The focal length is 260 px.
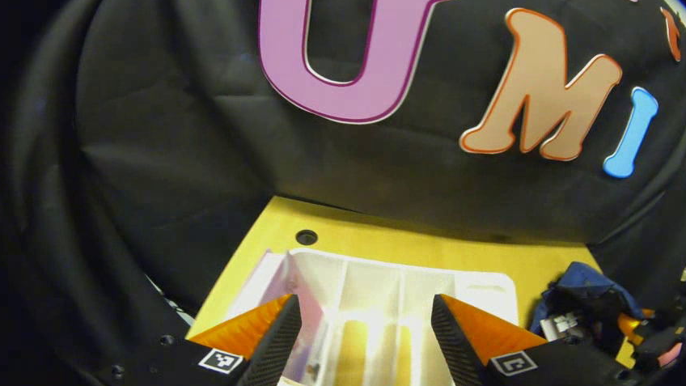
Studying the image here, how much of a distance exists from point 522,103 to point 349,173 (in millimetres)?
384

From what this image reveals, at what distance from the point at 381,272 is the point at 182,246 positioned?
0.556m

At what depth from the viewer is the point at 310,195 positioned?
2.131 ft

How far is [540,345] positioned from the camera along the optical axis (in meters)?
0.061

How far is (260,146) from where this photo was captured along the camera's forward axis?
53.8 centimetres

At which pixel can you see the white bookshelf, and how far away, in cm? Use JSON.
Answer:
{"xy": [379, 298], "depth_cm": 40.5}

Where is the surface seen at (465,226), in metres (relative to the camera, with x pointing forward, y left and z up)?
(0.634, -0.326, -0.106)

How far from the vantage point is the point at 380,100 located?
0.388 meters

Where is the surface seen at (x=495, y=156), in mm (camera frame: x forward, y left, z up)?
(443, -299, 82)

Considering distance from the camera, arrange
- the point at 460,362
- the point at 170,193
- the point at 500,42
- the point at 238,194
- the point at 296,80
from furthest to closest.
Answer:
the point at 238,194, the point at 170,193, the point at 296,80, the point at 500,42, the point at 460,362

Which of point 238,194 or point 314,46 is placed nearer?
point 314,46

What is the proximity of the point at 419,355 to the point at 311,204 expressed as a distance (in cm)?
53.1

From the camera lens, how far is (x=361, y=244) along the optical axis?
25.26 inches

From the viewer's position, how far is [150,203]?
0.486 meters

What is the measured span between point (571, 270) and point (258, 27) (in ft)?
2.868

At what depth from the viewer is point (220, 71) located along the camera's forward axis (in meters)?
0.389

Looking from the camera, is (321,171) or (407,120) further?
(321,171)

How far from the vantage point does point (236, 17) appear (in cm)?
31.0
